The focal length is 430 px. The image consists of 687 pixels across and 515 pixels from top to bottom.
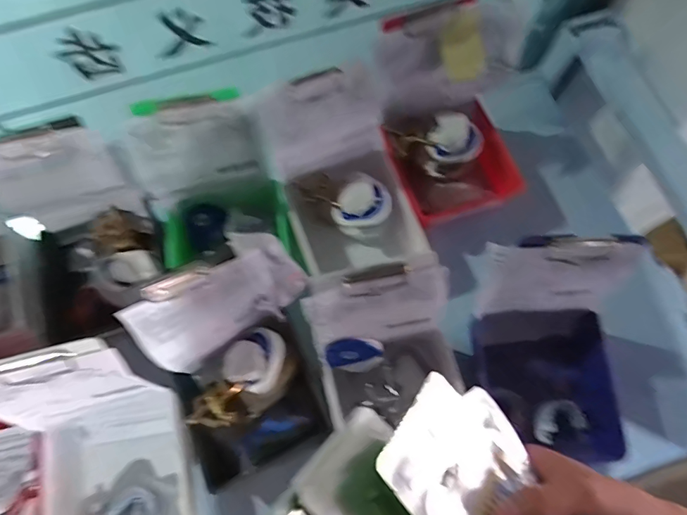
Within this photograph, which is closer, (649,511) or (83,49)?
(649,511)

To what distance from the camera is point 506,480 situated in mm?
298

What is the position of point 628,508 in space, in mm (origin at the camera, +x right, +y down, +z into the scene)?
(189, 166, 283)

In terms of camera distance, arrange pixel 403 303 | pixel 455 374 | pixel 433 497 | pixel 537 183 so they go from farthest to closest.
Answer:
pixel 537 183
pixel 455 374
pixel 403 303
pixel 433 497

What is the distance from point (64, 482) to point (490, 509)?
19.48 inches

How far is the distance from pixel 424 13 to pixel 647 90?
13.93 inches

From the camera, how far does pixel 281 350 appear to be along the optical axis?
0.505m

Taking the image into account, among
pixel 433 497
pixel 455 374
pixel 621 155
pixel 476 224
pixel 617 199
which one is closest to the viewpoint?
pixel 433 497

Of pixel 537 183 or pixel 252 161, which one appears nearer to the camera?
pixel 252 161

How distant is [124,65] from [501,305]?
515 mm

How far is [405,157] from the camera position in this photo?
60.8 centimetres

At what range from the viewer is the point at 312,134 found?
52.7 centimetres

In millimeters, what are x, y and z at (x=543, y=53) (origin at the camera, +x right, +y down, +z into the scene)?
(333, -340, 709)

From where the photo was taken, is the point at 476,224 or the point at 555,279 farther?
the point at 476,224

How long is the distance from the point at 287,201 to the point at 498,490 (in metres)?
0.415

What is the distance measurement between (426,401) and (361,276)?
5.78 inches

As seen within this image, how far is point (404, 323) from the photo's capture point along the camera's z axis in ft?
1.562

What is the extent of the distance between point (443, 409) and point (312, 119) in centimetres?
36.0

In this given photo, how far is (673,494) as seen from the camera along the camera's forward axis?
4.152 ft

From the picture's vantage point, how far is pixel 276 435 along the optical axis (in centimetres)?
50.5

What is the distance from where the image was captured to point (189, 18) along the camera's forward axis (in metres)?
0.460

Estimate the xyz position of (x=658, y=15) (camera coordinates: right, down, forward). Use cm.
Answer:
(46.3, -35.6, 62.7)

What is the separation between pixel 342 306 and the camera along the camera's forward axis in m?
0.423
